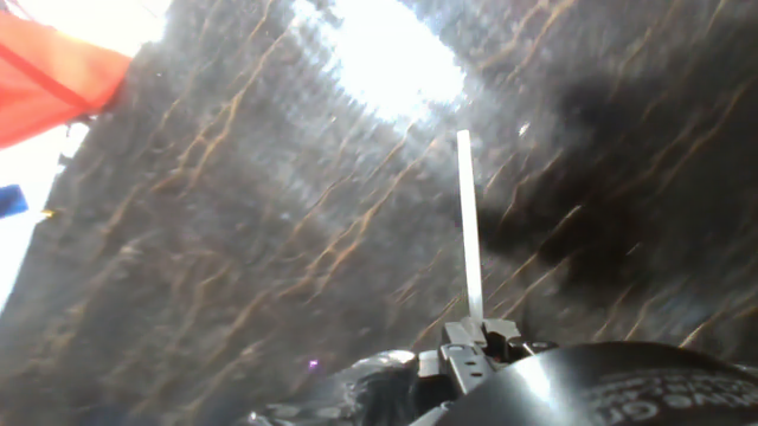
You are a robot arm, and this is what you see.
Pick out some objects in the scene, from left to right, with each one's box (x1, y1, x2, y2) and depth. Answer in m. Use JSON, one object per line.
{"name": "red fabric", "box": [0, 12, 130, 149], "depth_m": 0.458}
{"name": "blue object", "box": [0, 185, 28, 219], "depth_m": 0.501}

